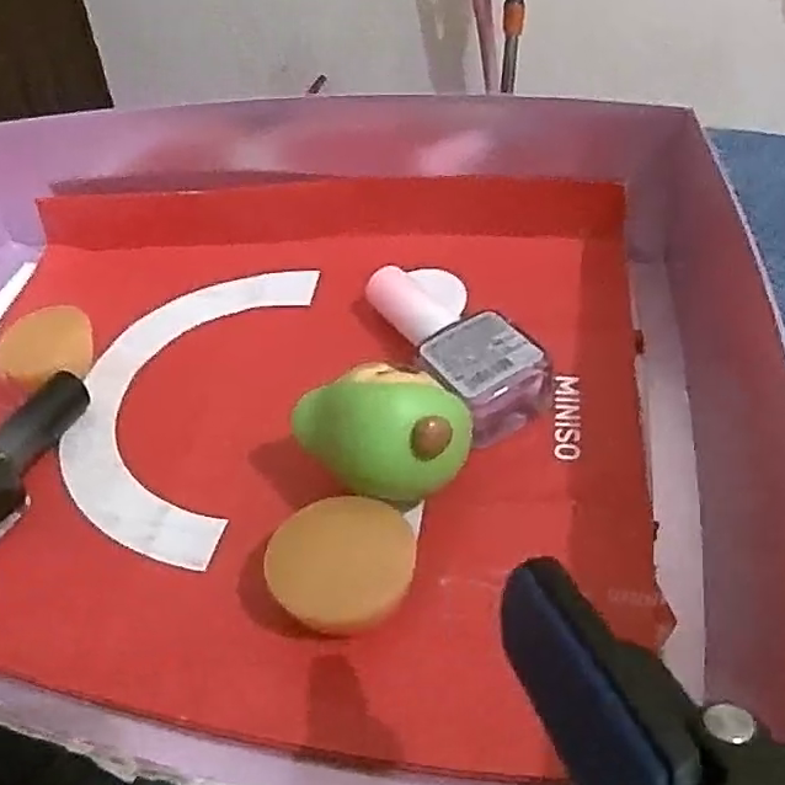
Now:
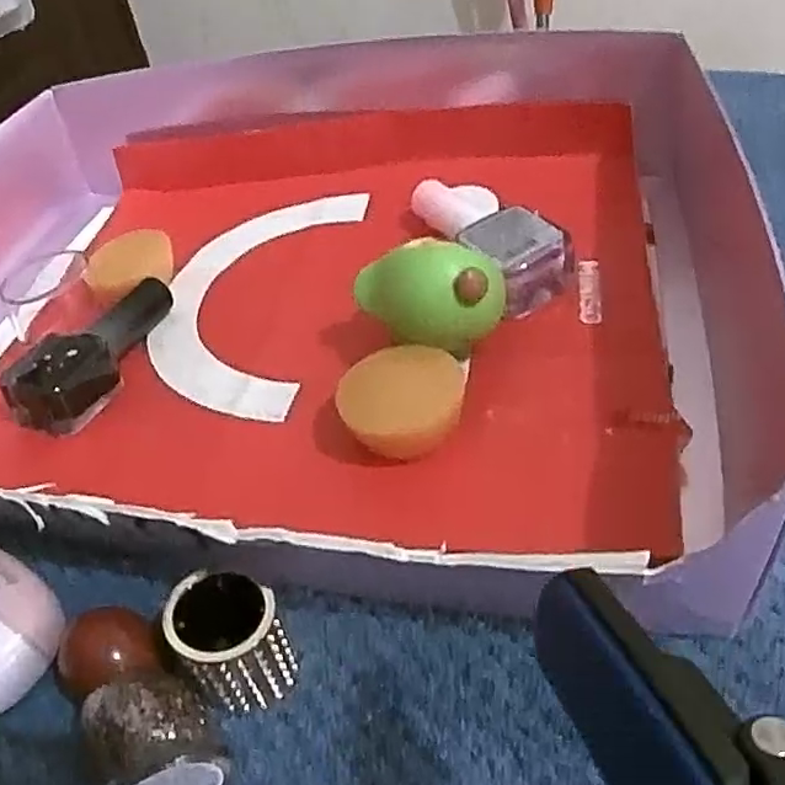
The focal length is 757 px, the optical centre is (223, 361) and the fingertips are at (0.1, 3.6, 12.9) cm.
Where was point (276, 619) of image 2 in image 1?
out of view
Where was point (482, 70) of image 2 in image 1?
[455, 130]
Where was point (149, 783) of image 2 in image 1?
out of view
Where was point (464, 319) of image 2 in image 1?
[420, 474]
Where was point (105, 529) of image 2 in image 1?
out of view
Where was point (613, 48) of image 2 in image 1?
[608, 119]
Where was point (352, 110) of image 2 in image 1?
[305, 173]
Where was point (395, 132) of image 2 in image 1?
[352, 199]
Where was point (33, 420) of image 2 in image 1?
out of view
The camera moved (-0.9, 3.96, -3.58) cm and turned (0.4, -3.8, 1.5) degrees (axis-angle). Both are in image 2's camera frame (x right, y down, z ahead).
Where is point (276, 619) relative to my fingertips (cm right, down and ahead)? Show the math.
In image 1: out of view, so can't triangulate
Depth ~ 15.7 cm
Right of the camera ~ 1.1 cm
Down from the camera ~ 5.6 cm
From the fingertips = (right, down, depth) - fingertips = (1.1, 5.6, 15.7) - (0.1, 3.6, 12.9) = (1.0, 2.0, 2.8) cm
Is that point where the fingertips would close? no
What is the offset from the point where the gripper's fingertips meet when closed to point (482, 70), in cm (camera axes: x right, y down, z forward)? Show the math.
In image 1: (455, 130)
Lens distortion: too large to triangulate
Depth ~ 28.7 cm
Right of the camera ~ 10.9 cm
Down from the camera ~ -12.2 cm
From the fingertips = (right, down, depth) - fingertips = (10.9, -12.2, 28.7) - (0.1, 3.6, 12.9) = (10.8, -15.8, 15.8) cm
Is that point where the fingertips would close? no
